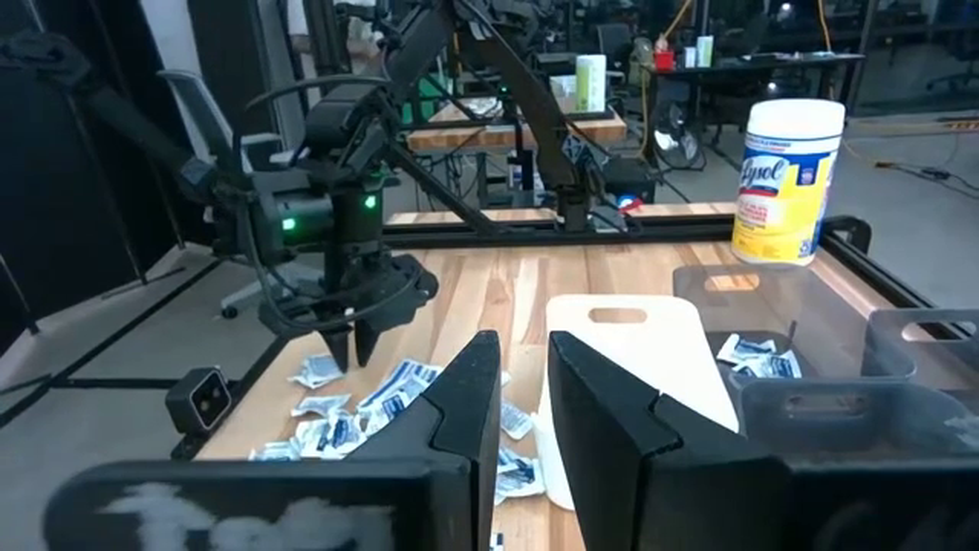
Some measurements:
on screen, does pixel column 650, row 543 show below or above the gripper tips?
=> below
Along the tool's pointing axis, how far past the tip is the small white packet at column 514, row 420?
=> about 27.8 cm
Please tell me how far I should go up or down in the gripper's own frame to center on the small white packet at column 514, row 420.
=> 22.5 cm down
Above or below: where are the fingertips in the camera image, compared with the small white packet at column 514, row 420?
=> above
